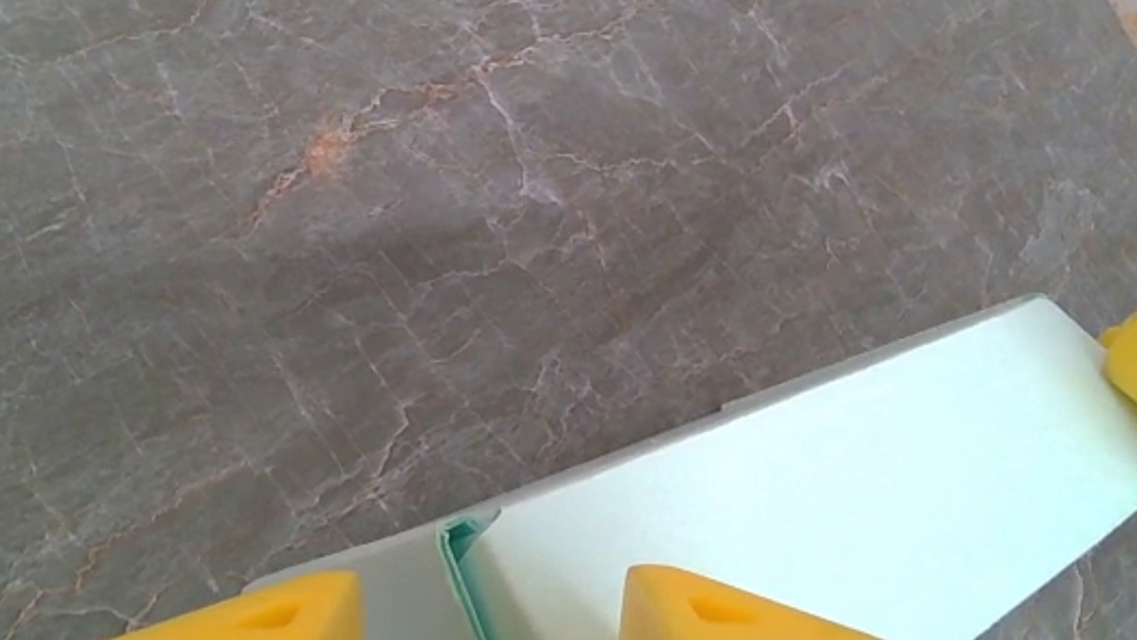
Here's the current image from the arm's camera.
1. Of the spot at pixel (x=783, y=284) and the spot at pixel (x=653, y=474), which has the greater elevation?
The spot at pixel (x=653, y=474)
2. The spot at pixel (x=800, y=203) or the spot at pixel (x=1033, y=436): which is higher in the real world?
The spot at pixel (x=1033, y=436)
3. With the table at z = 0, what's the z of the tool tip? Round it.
11 cm
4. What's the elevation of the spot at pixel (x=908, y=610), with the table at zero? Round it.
11 cm
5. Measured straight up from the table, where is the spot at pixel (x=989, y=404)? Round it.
11 cm
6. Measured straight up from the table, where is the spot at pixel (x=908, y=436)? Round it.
11 cm
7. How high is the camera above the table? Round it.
19 cm
